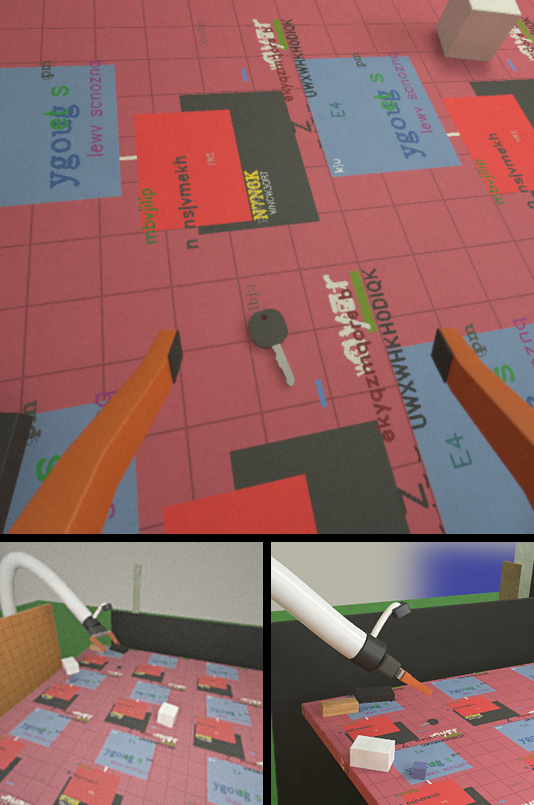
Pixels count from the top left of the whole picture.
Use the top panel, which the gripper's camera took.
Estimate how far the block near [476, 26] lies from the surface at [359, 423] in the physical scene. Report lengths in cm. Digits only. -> 38.5
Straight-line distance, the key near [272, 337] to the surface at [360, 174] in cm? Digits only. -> 16.1
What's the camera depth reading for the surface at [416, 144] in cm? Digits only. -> 35.3
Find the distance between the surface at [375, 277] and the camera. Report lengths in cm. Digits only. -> 29.0
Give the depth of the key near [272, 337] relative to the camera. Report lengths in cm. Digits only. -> 25.9
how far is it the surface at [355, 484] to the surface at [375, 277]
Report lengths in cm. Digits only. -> 13.6
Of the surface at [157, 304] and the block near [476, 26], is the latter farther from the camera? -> Yes.
